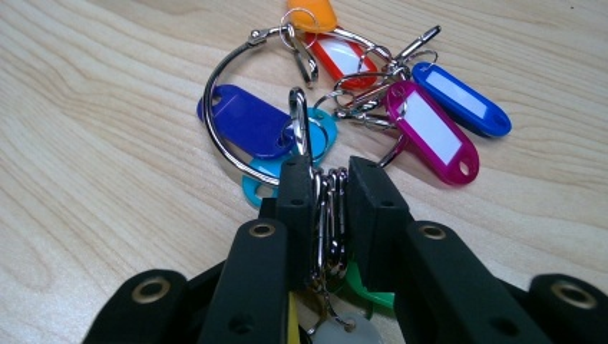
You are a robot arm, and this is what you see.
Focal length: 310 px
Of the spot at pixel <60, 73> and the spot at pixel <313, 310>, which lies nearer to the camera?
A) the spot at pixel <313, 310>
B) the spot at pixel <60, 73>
A
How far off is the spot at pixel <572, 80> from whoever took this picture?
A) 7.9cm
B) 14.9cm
B
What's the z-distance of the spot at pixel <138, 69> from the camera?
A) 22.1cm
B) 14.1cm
B
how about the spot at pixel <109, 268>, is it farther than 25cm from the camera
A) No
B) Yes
A
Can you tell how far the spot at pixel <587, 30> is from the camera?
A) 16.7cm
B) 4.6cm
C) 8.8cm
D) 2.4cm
A
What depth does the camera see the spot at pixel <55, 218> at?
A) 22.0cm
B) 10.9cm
B
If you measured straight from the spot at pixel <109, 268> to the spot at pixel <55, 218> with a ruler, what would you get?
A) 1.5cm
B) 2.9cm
B
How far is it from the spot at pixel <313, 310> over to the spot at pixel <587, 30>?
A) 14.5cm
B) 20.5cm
B
